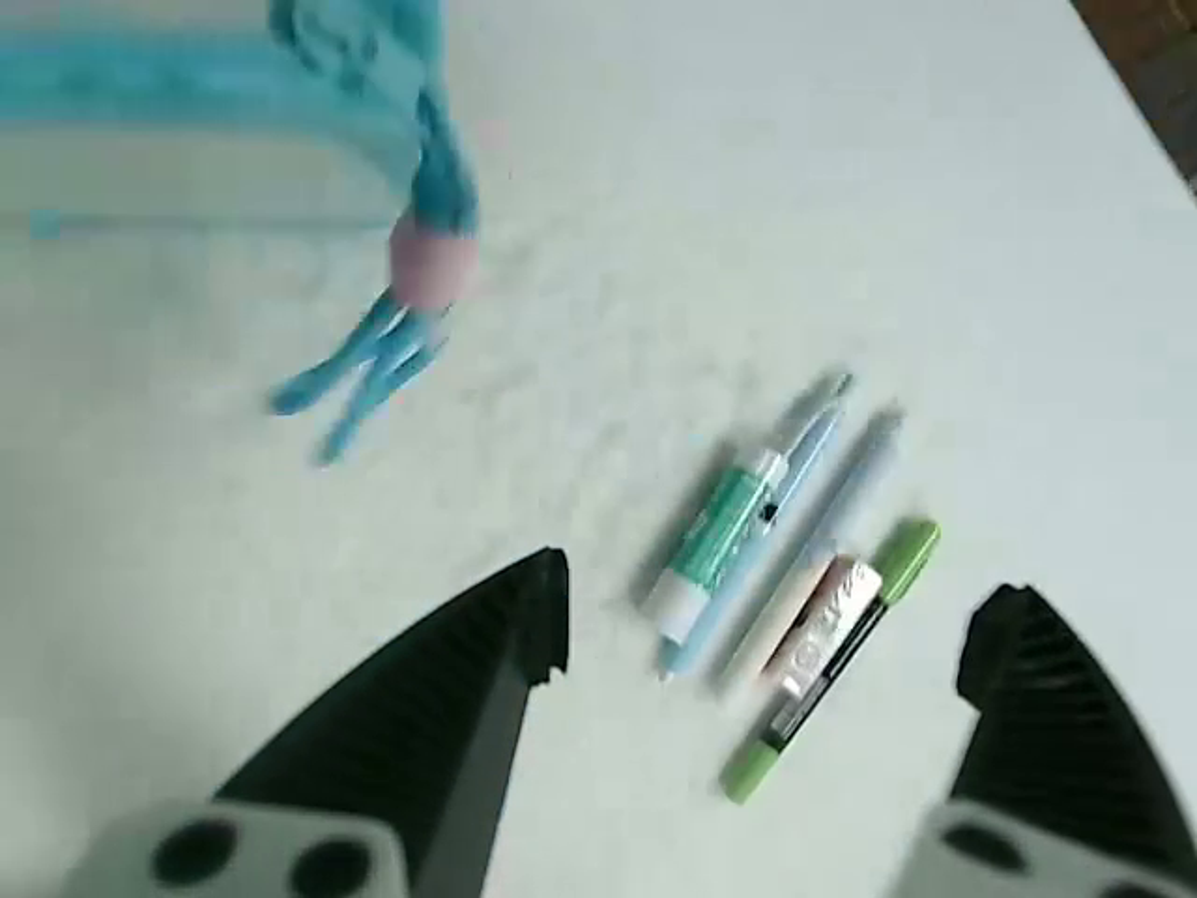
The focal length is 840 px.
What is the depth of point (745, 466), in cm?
34.3
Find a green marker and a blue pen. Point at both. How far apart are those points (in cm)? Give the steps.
Green marker: at (904, 556), depth ≈ 35.8 cm
Blue pen: at (679, 655), depth ≈ 33.4 cm
Difference across the image ≈ 10.4 cm
Depth difference = 35.8 − 33.4 = 2.4 cm
Distance = √(difference across the image² + depth difference²) = √(10.4² + 2.4²) = 10.7 cm
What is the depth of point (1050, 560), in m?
0.391
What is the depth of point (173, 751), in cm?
27.2
